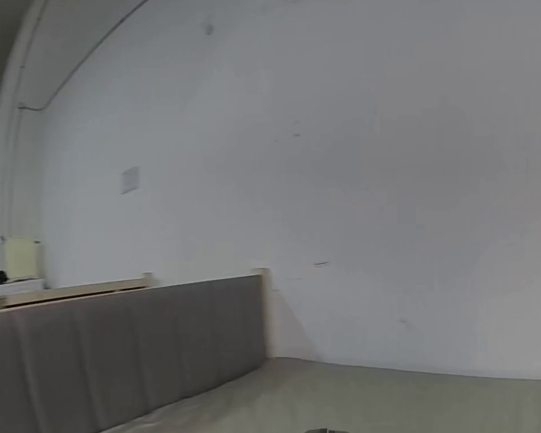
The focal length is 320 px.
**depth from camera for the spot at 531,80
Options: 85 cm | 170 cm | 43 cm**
85 cm

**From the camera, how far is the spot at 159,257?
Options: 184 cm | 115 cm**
184 cm

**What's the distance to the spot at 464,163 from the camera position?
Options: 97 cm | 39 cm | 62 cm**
97 cm

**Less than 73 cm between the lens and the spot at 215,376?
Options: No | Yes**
No

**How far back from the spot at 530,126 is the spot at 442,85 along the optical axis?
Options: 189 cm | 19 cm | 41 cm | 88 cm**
19 cm

